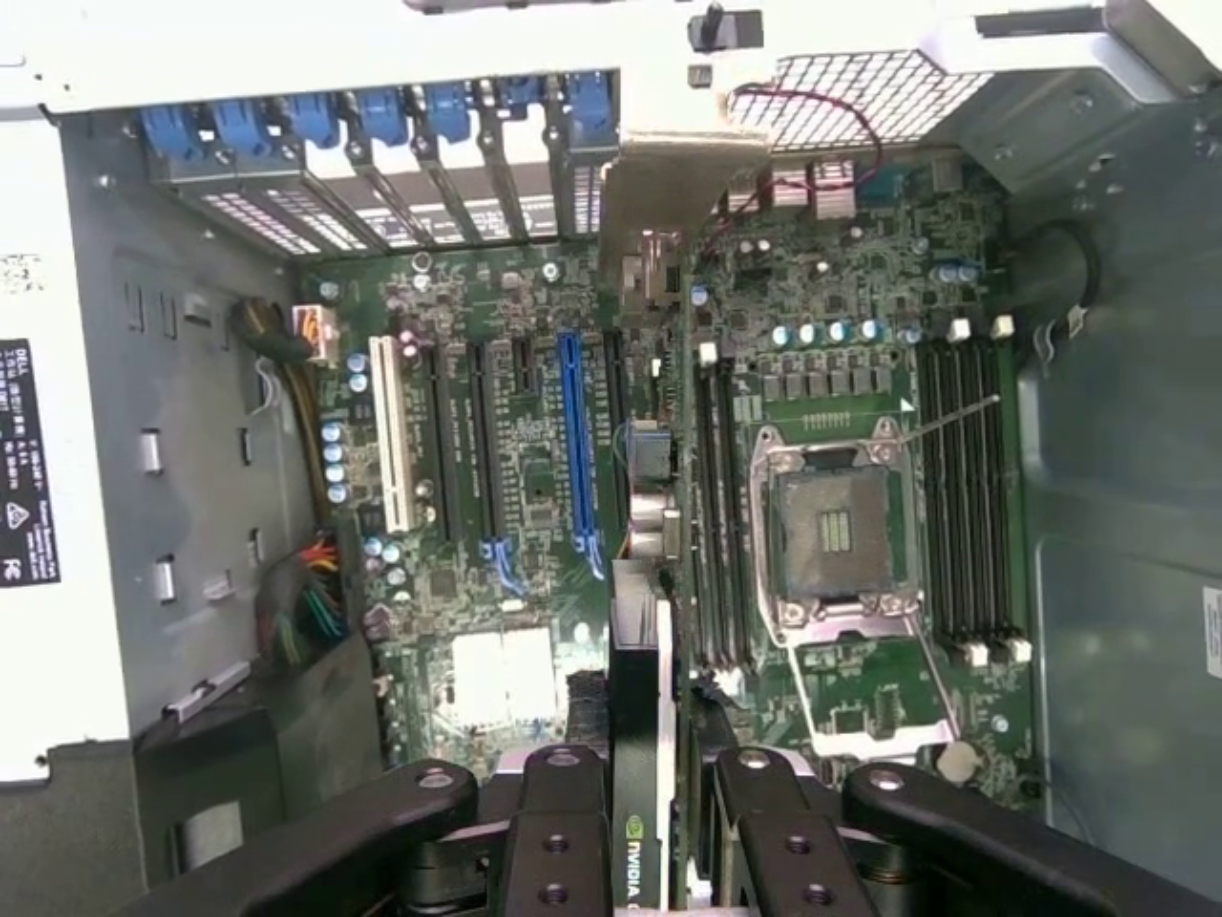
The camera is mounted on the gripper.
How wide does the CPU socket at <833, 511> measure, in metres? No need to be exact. approx. 0.08 metres
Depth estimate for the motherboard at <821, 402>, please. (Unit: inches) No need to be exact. approx. 14 inches
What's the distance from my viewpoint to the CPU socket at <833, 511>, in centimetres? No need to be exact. approx. 35 centimetres
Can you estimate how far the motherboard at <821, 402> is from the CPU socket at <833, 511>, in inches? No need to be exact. approx. 2 inches
